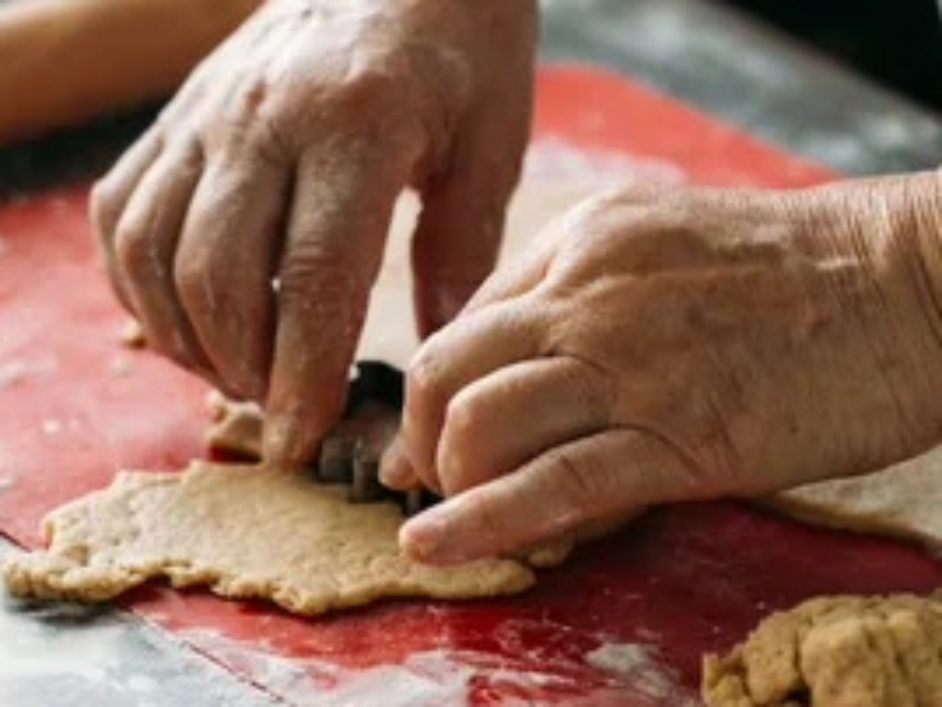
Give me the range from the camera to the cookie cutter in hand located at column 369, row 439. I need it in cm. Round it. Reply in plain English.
The cookie cutter in hand located at column 369, row 439 has a depth from the camera of 120 centimeters.

